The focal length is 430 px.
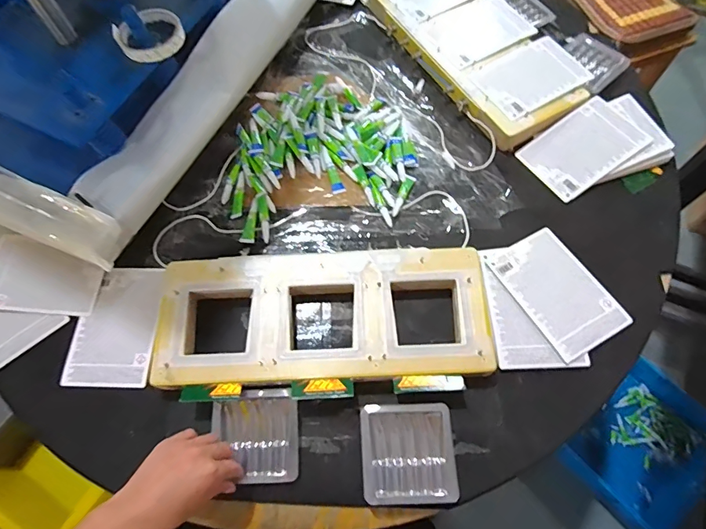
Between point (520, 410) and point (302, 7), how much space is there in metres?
0.742

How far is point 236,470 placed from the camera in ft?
1.572

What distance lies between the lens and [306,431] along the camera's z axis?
1.747 ft

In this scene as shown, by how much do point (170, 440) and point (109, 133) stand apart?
41.6 cm

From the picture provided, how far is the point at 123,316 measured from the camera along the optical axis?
1.961 feet

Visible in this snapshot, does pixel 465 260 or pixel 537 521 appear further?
pixel 537 521

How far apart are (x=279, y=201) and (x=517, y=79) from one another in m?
0.433

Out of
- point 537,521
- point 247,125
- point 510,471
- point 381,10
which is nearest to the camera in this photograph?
point 510,471

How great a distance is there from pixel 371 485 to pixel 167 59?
629 millimetres

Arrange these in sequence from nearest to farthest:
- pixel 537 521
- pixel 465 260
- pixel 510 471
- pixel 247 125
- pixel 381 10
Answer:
pixel 510 471 < pixel 465 260 < pixel 247 125 < pixel 381 10 < pixel 537 521

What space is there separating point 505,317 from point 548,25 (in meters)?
0.585

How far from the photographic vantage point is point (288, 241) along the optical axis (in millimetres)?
639

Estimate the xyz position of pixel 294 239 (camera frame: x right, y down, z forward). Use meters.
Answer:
(-0.087, -0.038, 0.640)

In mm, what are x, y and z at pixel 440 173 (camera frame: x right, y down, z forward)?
(139, -143, 675)

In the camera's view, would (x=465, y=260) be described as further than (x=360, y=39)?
No

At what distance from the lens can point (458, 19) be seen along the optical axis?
761 mm

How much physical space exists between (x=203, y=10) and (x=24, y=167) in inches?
13.56

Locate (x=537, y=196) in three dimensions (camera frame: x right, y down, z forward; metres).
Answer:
(0.281, -0.104, 0.651)

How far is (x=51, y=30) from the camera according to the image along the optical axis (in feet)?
1.956

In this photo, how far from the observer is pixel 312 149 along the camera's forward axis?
2.231 feet

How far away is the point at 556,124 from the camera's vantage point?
68.8 cm

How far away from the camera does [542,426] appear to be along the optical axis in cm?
52.0
